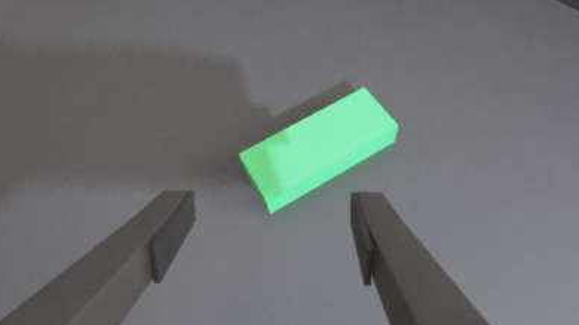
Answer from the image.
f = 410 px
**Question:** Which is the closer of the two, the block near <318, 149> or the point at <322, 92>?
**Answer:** the block near <318, 149>

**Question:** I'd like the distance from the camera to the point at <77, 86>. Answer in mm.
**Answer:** ~254 mm

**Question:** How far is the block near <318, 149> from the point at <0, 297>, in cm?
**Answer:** ~16.0 cm

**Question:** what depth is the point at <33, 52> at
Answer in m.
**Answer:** ~0.272 m

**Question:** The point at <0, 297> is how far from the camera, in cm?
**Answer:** ~19.7 cm

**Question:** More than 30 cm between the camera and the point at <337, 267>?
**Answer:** no

